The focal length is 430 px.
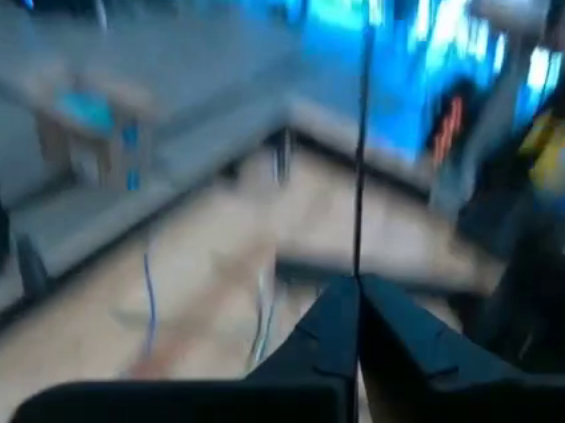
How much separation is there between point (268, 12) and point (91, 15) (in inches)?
60.52

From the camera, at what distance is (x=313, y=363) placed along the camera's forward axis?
0.062 m

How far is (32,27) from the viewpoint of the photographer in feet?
9.661

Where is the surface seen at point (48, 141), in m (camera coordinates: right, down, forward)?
(-0.949, -0.285, 1.853)

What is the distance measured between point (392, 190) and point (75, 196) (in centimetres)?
147.6

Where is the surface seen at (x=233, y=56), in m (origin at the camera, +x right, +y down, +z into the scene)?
(-0.360, -1.175, 3.335)

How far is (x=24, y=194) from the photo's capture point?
68.37 inches

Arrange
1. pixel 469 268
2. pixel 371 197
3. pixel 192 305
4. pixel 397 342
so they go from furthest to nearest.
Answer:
pixel 371 197, pixel 469 268, pixel 192 305, pixel 397 342

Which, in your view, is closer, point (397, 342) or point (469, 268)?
point (397, 342)

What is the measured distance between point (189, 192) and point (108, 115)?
4.447 feet

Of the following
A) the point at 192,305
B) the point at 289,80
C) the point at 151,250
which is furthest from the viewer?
the point at 289,80

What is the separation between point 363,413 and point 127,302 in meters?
0.252

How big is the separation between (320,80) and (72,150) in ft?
6.741

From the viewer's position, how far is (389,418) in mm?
74

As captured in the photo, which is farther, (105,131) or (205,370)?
(105,131)

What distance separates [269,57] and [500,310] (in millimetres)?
3507

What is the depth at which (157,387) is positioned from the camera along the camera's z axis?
1.44 inches

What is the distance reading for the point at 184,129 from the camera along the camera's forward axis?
2.353 meters

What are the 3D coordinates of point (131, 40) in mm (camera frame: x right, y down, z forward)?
(-1049, -1197, 3140)

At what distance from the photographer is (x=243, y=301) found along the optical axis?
46.9 centimetres

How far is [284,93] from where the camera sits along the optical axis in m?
3.003

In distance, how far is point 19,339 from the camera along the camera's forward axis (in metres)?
0.388

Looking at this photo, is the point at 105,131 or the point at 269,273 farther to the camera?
the point at 105,131
